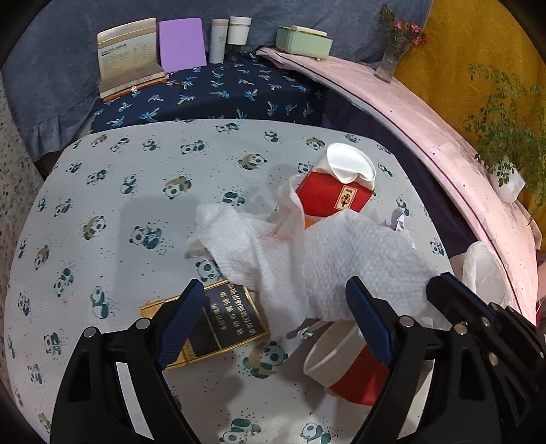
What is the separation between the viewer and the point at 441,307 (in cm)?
8.7

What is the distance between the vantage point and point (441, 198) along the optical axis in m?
0.436

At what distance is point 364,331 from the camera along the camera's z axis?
8.2 cm

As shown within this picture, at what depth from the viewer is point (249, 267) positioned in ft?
0.519

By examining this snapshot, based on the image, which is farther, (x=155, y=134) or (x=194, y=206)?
(x=155, y=134)

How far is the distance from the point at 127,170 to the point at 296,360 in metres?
0.299

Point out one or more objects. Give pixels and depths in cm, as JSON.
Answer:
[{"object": "panda-print table", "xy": [118, 205], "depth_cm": 19.8}, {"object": "red carton", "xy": [334, 192], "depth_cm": 19.3}, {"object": "red paper cup", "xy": [344, 368], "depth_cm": 9.9}, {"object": "gold-and-black cigarette box", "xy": [225, 317], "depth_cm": 14.9}, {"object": "crumpled white paper towel", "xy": [307, 253], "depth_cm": 14.8}]

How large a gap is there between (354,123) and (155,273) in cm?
70.5

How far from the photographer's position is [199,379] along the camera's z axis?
12.6 centimetres

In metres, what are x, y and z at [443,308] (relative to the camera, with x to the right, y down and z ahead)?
(0.099, 0.050, 0.085)

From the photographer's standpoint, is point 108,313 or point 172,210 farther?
point 172,210

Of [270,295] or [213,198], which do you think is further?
[213,198]

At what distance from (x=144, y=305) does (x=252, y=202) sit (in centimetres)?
15.3

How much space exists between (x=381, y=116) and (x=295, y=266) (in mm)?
460

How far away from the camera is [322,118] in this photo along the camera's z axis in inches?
27.74

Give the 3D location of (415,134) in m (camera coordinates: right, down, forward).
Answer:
(0.327, -0.201, 0.374)

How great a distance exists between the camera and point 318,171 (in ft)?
0.561

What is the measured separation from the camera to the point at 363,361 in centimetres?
9.8
